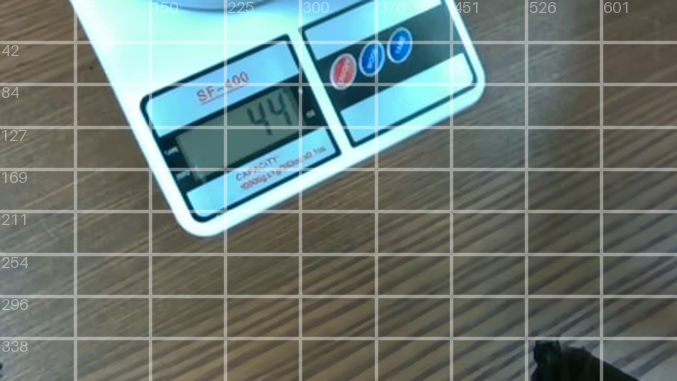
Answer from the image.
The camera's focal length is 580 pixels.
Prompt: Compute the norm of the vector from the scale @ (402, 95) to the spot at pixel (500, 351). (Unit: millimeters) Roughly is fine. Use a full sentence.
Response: In the real scene, the scale @ (402, 95) and the spot at pixel (500, 351) are separated by 128 millimetres, point to point.

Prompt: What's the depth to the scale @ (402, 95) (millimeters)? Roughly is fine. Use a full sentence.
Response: The distance from the camera to the scale @ (402, 95) comes out to 257 millimetres.

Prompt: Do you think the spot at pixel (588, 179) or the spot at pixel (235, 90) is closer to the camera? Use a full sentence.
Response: The nearer to the camera, of the spot at pixel (588, 179) and the spot at pixel (235, 90), is the spot at pixel (235, 90).

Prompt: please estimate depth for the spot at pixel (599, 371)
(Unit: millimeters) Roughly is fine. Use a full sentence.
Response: From the viewpoint of this photo, the spot at pixel (599, 371) is 89 millimetres away.

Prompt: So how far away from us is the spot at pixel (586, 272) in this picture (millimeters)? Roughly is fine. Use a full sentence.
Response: The camera depth at the spot at pixel (586, 272) is 296 millimetres.

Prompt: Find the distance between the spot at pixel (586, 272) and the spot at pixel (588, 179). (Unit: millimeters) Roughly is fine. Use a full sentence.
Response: The distance from the spot at pixel (586, 272) to the spot at pixel (588, 179) is 46 millimetres.

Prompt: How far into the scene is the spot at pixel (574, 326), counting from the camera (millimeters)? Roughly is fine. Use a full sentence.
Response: Relative to the camera, the spot at pixel (574, 326) sits at a depth of 292 millimetres.

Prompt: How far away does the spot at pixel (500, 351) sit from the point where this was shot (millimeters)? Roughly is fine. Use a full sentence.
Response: The range from the camera to the spot at pixel (500, 351) is 281 millimetres.

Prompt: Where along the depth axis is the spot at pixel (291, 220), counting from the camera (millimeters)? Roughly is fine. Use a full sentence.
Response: Measured from the camera, the spot at pixel (291, 220) is 258 millimetres away.

